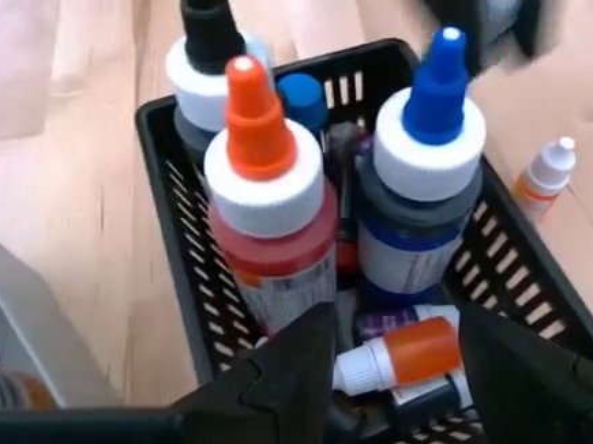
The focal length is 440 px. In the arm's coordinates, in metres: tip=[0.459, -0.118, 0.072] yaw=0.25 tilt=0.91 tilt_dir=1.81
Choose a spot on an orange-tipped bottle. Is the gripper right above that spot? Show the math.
Orange-tipped bottle: at (271, 218)
Spot straight below the gripper: (389, 374)
Gap right in the picture ~ -0.029 m
Gap up in the picture ~ 0.015 m
Picture right, in the arm's axes = (cos(yaw), sin(yaw)) = (cos(0.25), sin(0.25)) = (0.969, 0.247)
Picture up, in the arm's axes = (-sin(yaw), cos(yaw)) = (-0.247, 0.969)
Move = gap right * picture right + gap up * picture up = -0.029 * (0.969, 0.247) + 0.015 * (-0.247, 0.969) = (-0.032, 0.007) m
New position = tip + move = (0.459, -0.118) + (-0.032, 0.007) = (0.427, -0.111) m
Length of the move = sqrt((-0.032)**2 + 0.007**2) = 0.033 m
Lined up (within 0.02 m)? 0.033 >= 0.02, so no
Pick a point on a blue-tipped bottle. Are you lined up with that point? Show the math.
Blue-tipped bottle: at (420, 177)
Spot straight below the gripper: (389, 374)
Gap right in the picture ~ 0.005 m
Gap up in the picture ~ 0.028 m
Picture right, in the arm's axes = (cos(yaw), sin(yaw)) = (cos(0.25), sin(0.25)) = (0.969, 0.247)
Picture up, in the arm's axes = (-sin(yaw), cos(yaw)) = (-0.247, 0.969)
Move = gap right * picture right + gap up * picture up = 0.005 * (0.969, 0.247) + 0.028 * (-0.247, 0.969) = (-0.002, 0.028) m
New position = tip + move = (0.459, -0.118) + (-0.002, 0.028) = (0.457, -0.090) m
Length of the move = sqrt((-0.002)**2 + 0.028**2) = 0.028 m
Lined up (within 0.02 m)? 0.028 >= 0.02, so no
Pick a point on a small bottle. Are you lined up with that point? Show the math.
Small bottle: at (541, 181)
Spot straight below the gripper: (389, 374)
Gap right in the picture ~ 0.067 m
Gap up in the picture ~ 0.079 m
Picture right, in the arm's axes = (cos(yaw), sin(yaw)) = (cos(0.25), sin(0.25)) = (0.969, 0.247)
Picture up, in the arm's axes = (-sin(yaw), cos(yaw)) = (-0.247, 0.969)
Move = gap right * picture right + gap up * picture up = 0.067 * (0.969, 0.247) + 0.079 * (-0.247, 0.969) = (0.045, 0.093) m
New position = tip + move = (0.459, -0.118) + (0.045, 0.093) = (0.504, -0.025) m
Length of the move = sqrt(0.045**2 + 0.093**2) = 0.103 m
Lined up (within 0.02 m)? 0.103 >= 0.02, so no
